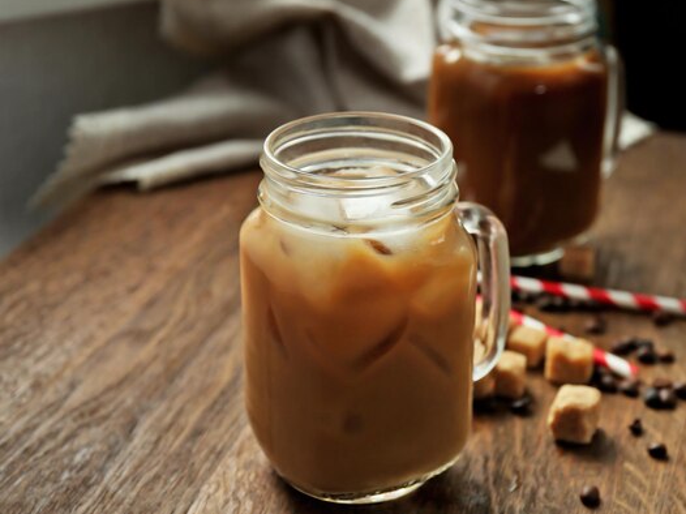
Operator: Measure longest side of the glass jar rim at (351,125). Measure in metres. Reply in plain English.
Robot: 0.066 meters.
Operator: How much jaw opening does the brown sugar cube at (575,414) require (metres)? Reply in plain English.
Robot: I'd estimate 0.019 meters.
Operator: teleop here, will the iced coffee at (357,309) fit between the pads at 0.17 meters open?
Robot: Yes
Operator: Tell me the distance from the viewpoint to the red and white striped straw at (605,296). Measure in metres. Reply in plain English.
Robot: It's roughly 0.753 meters from the lens.
Operator: I need the length of the iced coffee at (357,309). Measure in metres. Reply in plain English.
Robot: I'd say 0.130 meters.
